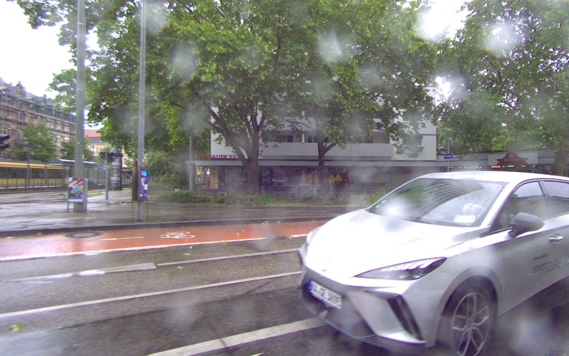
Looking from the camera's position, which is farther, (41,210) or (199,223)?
(41,210)

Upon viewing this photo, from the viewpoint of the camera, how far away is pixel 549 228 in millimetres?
3384

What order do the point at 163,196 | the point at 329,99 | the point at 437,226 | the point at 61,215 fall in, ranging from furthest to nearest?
1. the point at 329,99
2. the point at 163,196
3. the point at 61,215
4. the point at 437,226

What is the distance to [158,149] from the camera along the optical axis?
38278 millimetres

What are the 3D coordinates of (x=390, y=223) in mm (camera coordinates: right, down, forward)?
(1036, 430, 3341)

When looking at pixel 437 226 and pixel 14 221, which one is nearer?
pixel 437 226

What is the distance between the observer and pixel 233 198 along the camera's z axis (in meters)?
20.2

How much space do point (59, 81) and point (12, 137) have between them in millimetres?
60464

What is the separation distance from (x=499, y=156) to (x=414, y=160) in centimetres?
832

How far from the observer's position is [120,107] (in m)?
22.4

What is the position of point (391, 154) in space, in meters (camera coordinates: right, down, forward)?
(12.47, -2.63, 39.66)

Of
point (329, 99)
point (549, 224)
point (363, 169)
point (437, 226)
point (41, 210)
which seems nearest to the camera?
point (437, 226)

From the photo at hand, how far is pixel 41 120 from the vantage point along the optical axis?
232ft

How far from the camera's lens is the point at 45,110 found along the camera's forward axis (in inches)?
3137

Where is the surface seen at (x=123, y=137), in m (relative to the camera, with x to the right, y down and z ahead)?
(-24.37, -5.96, 53.79)

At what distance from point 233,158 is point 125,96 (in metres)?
15.4

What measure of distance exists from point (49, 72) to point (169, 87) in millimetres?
13308

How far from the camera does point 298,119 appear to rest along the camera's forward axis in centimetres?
3869

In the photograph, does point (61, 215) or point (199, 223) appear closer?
point (199, 223)

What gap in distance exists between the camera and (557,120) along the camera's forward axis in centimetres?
2159

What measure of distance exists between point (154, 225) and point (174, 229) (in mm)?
653

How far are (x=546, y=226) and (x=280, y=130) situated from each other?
122 feet

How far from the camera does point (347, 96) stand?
22.3m
